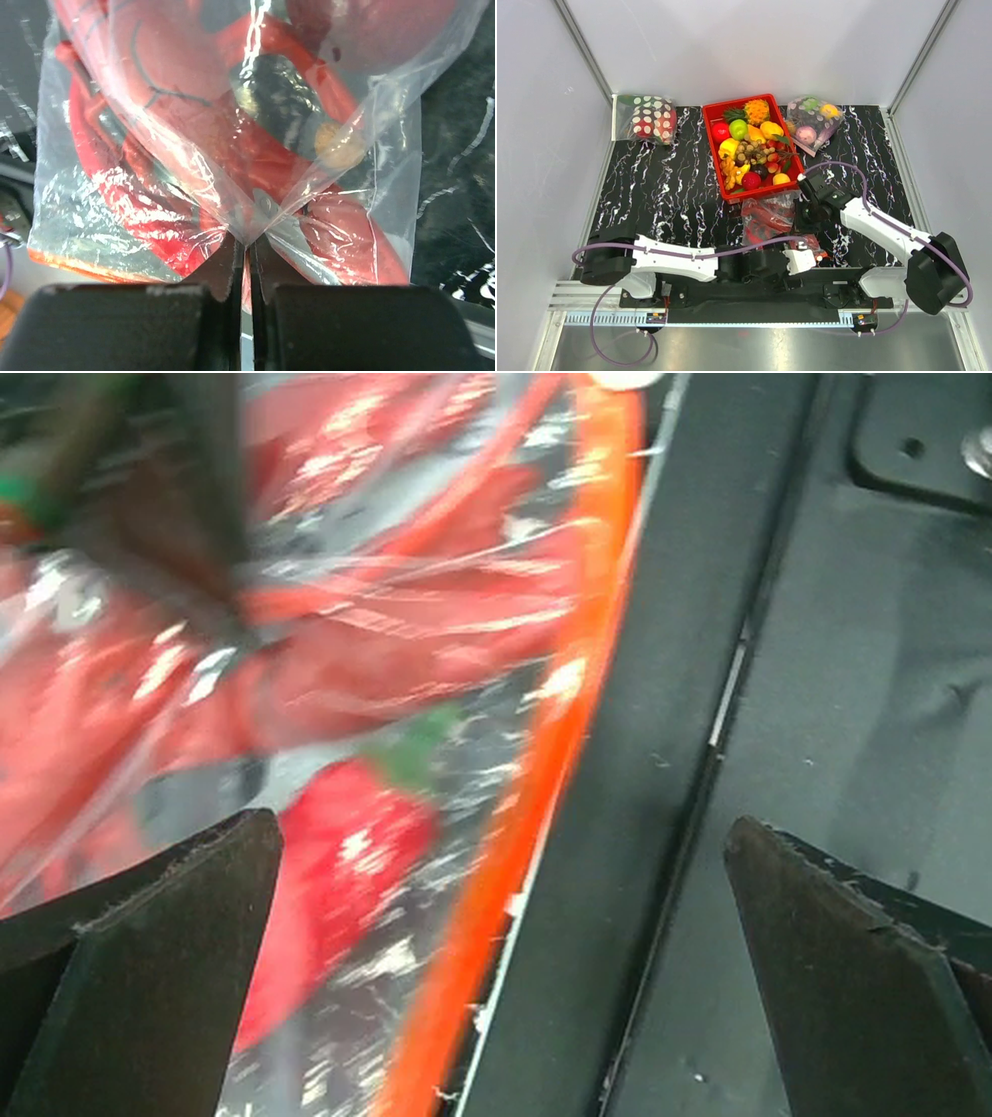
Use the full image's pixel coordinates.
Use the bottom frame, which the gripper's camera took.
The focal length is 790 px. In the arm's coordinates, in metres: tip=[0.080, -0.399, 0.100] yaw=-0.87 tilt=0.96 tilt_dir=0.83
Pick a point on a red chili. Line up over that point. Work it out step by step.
Red chili: pixel (333, 861)
Going straight down, the gripper lands at: (563, 825)
Error right in the picture ≈ -0.068 m
Error up in the picture ≈ -0.012 m
Picture right, in the arm's axes = (cos(yaw), sin(yaw)) = (cos(-0.87), sin(-0.87)) = (0.645, -0.764)
Picture up, in the arm's axes = (-sin(yaw), cos(yaw)) = (0.764, 0.645)
Move = error right × picture right + error up × picture up = -0.068 × (0.645, -0.764) + (-0.012) × (0.764, 0.645) = (-0.053, 0.044) m
Target = tip + move = (0.080, -0.399) + (-0.053, 0.044) = (0.027, -0.355) m
Distance to move = √((-0.053)² + 0.044²) = 0.069 m
Lined up already (within 0.02 m)? 0.069 ≥ 0.02, so no
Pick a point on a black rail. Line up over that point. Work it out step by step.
Black rail: pixel (680, 853)
Going straight down, the gripper lands at: (563, 825)
Error right in the picture ≈ 0.035 m
Error up in the picture ≈ -0.008 m
Picture right, in the arm's axes = (cos(yaw), sin(yaw)) = (cos(-0.87), sin(-0.87)) = (0.645, -0.764)
Picture up, in the arm's axes = (-sin(yaw), cos(yaw)) = (0.764, 0.645)
Move = error right × picture right + error up × picture up = 0.035 × (0.645, -0.764) + (-0.008) × (0.764, 0.645) = (0.016, -0.032) m
Target = tip + move = (0.080, -0.399) + (0.016, -0.032) = (0.096, -0.431) m
Distance to move = √(0.016² + (-0.032)²) = 0.036 m
Lined up already (within 0.02 m)? 0.036 ≥ 0.02, so no
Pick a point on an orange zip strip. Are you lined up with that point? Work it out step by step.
Orange zip strip: pixel (543, 733)
Going straight down, the gripper lands at: (563, 825)
Error right in the picture ≈ -0.005 m
Error up in the picture ≈ 0.028 m
Picture right, in the arm's axes = (cos(yaw), sin(yaw)) = (cos(-0.87), sin(-0.87)) = (0.645, -0.764)
Picture up, in the arm's axes = (-sin(yaw), cos(yaw)) = (0.764, 0.645)
Move = error right × picture right + error up × picture up = -0.005 × (0.645, -0.764) + 0.028 × (0.764, 0.645) = (0.018, 0.022) m
Target = tip + move = (0.080, -0.399) + (0.018, 0.022) = (0.098, -0.377) m
Distance to move = √(0.018² + 0.022²) = 0.028 m
Lined up (within 0.02 m)? 0.028 ≥ 0.02, so no
